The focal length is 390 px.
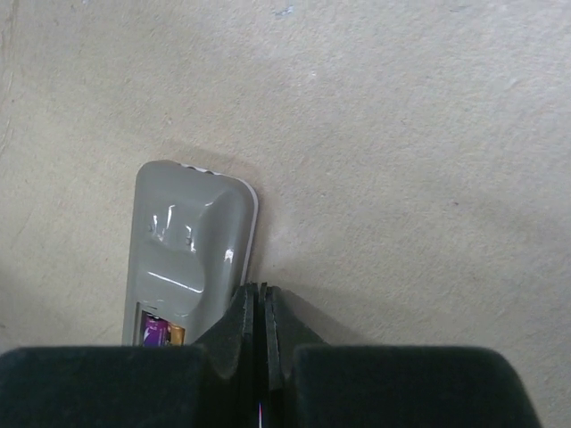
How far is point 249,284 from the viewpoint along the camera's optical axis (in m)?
0.143

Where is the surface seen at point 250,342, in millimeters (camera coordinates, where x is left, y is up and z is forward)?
(8, -30, 89)

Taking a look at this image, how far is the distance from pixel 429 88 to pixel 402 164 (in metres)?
0.025

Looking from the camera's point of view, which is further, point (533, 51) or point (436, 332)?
point (436, 332)

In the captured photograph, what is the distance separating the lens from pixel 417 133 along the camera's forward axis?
12.8 centimetres

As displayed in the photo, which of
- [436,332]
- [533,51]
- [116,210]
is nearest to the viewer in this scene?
[533,51]

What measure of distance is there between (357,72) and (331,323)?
0.091 metres

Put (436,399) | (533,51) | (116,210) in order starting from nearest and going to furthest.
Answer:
(436,399) < (533,51) < (116,210)

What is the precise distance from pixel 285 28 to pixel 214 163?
0.183 feet

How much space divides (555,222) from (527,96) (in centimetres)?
3.8

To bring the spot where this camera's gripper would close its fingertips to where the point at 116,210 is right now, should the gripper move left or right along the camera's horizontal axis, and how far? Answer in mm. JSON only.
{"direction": "left", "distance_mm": 69}

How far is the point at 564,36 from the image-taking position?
111mm

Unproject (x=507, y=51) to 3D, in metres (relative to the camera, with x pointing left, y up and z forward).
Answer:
(-0.064, 0.047, 0.116)

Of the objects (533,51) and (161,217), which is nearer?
(533,51)

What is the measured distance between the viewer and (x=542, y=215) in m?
0.120

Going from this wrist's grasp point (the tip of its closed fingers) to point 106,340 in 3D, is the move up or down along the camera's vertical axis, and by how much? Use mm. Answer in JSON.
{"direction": "down", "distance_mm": 37}

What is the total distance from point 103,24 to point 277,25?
3.13 inches

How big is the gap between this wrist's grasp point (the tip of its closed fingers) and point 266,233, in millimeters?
21

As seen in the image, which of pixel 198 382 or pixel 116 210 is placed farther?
pixel 116 210

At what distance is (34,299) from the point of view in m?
0.207

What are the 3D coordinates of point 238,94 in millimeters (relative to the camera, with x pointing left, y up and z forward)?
(18, 45, 146)

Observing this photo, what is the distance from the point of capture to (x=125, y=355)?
0.111 ft

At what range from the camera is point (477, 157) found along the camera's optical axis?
0.405 feet

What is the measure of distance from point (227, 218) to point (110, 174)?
70 mm

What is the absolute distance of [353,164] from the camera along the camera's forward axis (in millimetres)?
136

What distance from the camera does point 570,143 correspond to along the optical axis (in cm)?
11.5

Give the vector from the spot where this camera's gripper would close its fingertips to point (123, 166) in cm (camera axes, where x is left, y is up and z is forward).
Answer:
(6.3, 5.0, 2.2)
